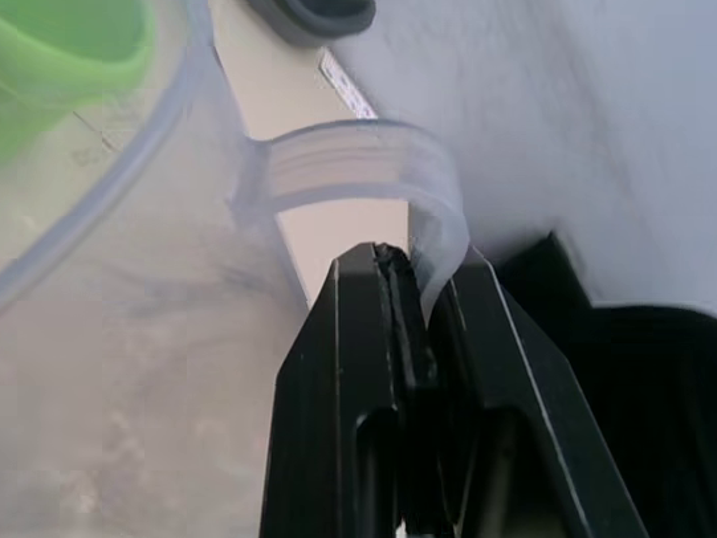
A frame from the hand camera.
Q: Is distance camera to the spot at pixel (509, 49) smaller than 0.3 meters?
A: No
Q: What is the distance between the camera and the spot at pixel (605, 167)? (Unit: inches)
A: Looks like 28.5 inches.
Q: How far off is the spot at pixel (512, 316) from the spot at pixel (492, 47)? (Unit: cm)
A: It comes to 63.4 centimeters.
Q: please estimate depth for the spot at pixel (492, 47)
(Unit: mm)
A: Roughly 620 millimeters from the viewpoint.
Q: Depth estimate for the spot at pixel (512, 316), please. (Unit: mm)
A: The camera is 65 millimeters from the spot at pixel (512, 316).
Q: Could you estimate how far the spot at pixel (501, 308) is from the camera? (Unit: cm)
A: Approximately 6.6 centimeters.
